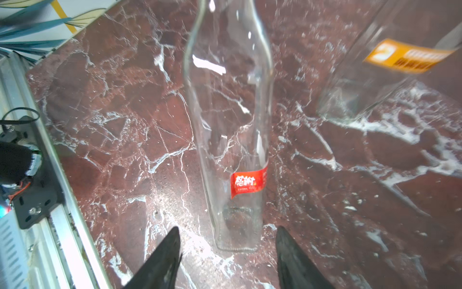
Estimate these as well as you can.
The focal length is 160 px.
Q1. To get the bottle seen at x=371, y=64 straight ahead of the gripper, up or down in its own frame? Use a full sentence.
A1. For pointing at the bottle seen at x=371, y=64, the required vertical shift in the end effector's frame is up.

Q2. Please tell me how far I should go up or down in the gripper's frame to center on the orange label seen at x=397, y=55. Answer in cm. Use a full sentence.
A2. In the tool frame, the up-or-down offset from the tool line to the orange label seen at x=397, y=55 is 8.8cm up.

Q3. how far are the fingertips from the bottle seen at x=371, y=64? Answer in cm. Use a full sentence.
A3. The bottle seen at x=371, y=64 sits 18.0cm from the gripper's fingertips.

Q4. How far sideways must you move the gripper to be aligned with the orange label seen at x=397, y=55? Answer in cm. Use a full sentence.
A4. The TCP must translate sideways to align with the orange label seen at x=397, y=55, by 13.4cm right.

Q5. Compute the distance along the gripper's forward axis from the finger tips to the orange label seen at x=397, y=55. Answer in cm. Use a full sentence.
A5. To be level with the orange label seen at x=397, y=55, the gripper must still advance 8.3cm.

